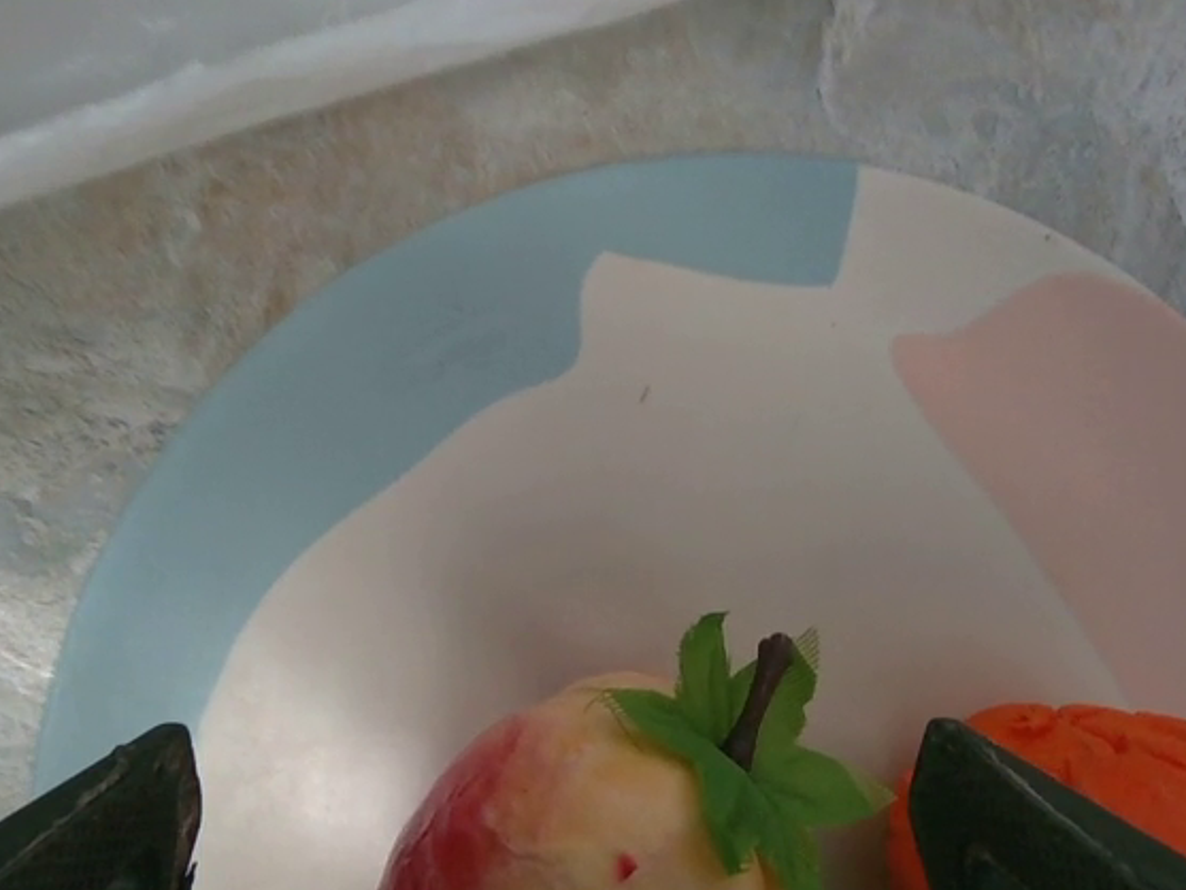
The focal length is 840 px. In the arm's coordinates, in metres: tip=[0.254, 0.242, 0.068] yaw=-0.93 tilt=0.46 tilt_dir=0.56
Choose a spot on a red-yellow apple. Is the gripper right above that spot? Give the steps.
Red-yellow apple: pixel (597, 856)
Going straight down, the gripper lands at: (555, 746)
Error right in the picture ≈ 0.004 m
Error up in the picture ≈ -0.011 m
Picture right, in the arm's axes = (cos(yaw), sin(yaw)) = (cos(-0.93), sin(-0.93)) = (0.598, -0.802)
Picture up, in the arm's axes = (-sin(yaw), cos(yaw)) = (0.802, 0.598)
Move = error right × picture right + error up × picture up = 0.004 × (0.598, -0.802) + (-0.011) × (0.802, 0.598) = (-0.006, -0.010) m
Goal = tip + move = (0.254, 0.242) + (-0.006, -0.010) = (0.248, 0.232) m
Length of the move = √((-0.006)² + (-0.010)²) = 0.012 m
Lined up (within 0.02 m)? 0.012 < 0.02, so yes
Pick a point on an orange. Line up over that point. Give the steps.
Orange: pixel (1129, 744)
Going straight down, the gripper lands at: (555, 746)
Error right in the picture ≈ 0.085 m
Error up in the picture ≈ -0.008 m
Picture right, in the arm's axes = (cos(yaw), sin(yaw)) = (cos(-0.93), sin(-0.93)) = (0.598, -0.802)
Picture up, in the arm's axes = (-sin(yaw), cos(yaw)) = (0.802, 0.598)
Move = error right × picture right + error up × picture up = 0.085 × (0.598, -0.802) + (-0.008) × (0.802, 0.598) = (0.044, -0.073) m
Goal = tip + move = (0.254, 0.242) + (0.044, -0.073) = (0.298, 0.169) m
Length of the move = √(0.044² + (-0.073)²) = 0.085 m
Lined up before the move (within 0.02 m)? 0.085 ≥ 0.02, so no
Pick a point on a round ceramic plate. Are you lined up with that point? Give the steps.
Round ceramic plate: pixel (490, 463)
Going straight down, the gripper lands at: (555, 746)
Error right in the picture ≈ -0.009 m
Error up in the picture ≈ 0.034 m
Picture right, in the arm's axes = (cos(yaw), sin(yaw)) = (cos(-0.93), sin(-0.93)) = (0.598, -0.802)
Picture up, in the arm's axes = (-sin(yaw), cos(yaw)) = (0.802, 0.598)
Move = error right × picture right + error up × picture up = -0.009 × (0.598, -0.802) + 0.034 × (0.802, 0.598) = (0.022, 0.028) m
Goal = tip + move = (0.254, 0.242) + (0.022, 0.028) = (0.276, 0.270) m
Length of the move = √(0.022² + 0.028²) = 0.036 m
Lined up (within 0.02 m)? 0.036 ≥ 0.02, so no
